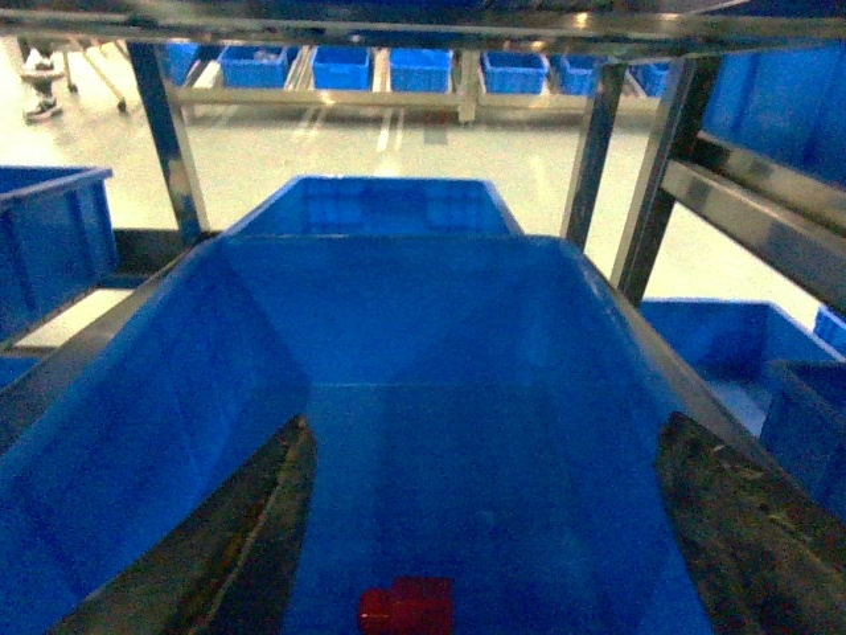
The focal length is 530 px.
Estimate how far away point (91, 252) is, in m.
0.867
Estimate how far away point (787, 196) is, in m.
0.596
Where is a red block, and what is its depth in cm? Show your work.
Location: (407, 610)
Edges: (360, 605), (452, 605)
Size in the image = 452 − 360 = 92 px
Actual size ≈ 5.4 cm
Depth = focal length × actual size / size in the image = 530 × 5.4 / 92 = 31.1 cm
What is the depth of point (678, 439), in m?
0.097
